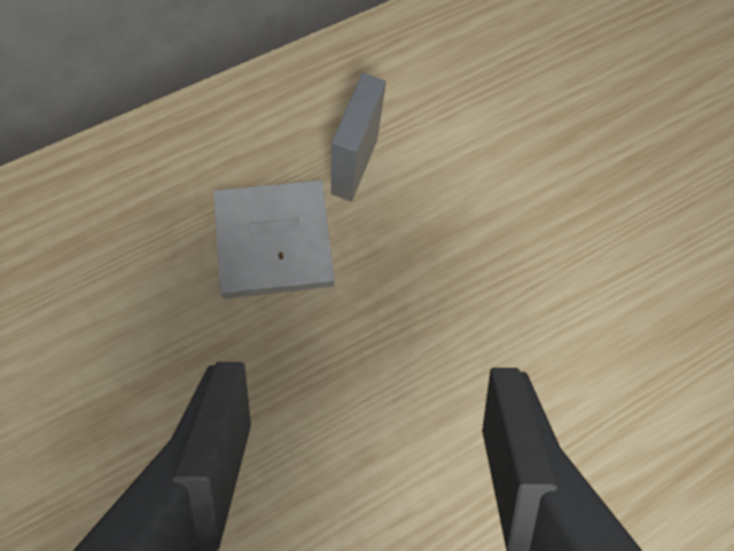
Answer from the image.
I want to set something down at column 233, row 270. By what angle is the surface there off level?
0°
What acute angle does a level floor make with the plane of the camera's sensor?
18°
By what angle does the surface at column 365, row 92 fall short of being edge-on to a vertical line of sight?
90°
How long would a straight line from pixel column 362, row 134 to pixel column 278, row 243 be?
4.3 inches
